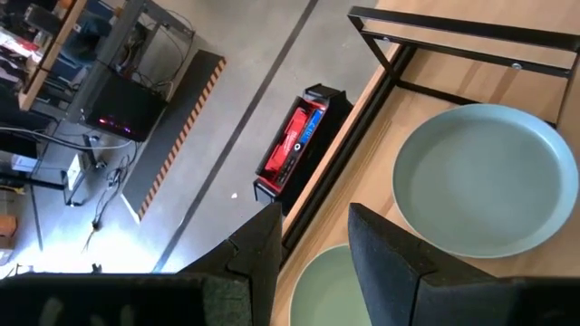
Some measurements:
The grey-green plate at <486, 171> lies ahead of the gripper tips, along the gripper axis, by 9 in.
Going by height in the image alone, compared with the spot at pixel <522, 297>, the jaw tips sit higher.
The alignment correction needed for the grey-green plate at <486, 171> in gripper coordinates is 9 in right and 3 in down.
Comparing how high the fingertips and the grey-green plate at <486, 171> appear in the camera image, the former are lower.
